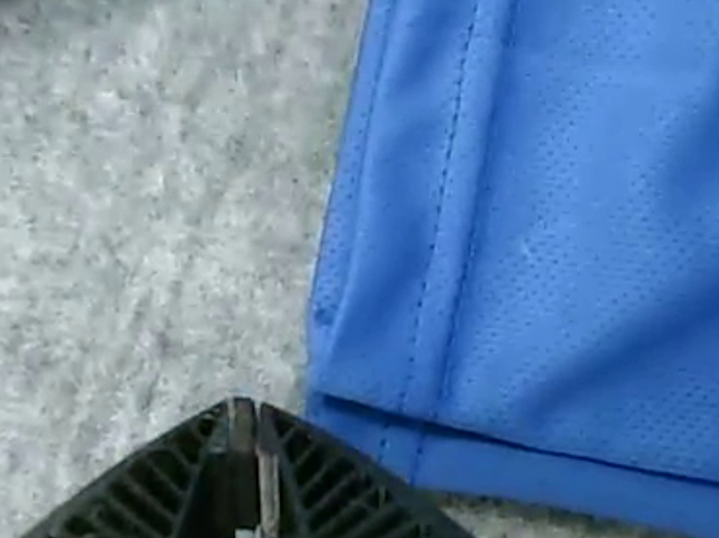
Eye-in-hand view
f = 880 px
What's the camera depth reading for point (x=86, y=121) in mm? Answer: 142 millimeters
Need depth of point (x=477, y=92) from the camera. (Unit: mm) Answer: 132 millimeters
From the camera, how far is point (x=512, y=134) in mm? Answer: 133 millimeters
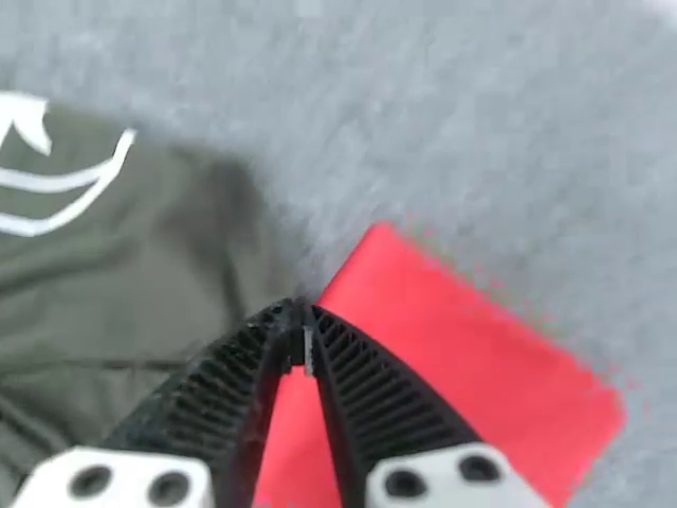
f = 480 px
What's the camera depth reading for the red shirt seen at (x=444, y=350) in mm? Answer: 239 millimeters
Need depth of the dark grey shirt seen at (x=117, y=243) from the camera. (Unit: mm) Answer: 223 millimeters
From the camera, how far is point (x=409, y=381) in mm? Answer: 98 millimeters
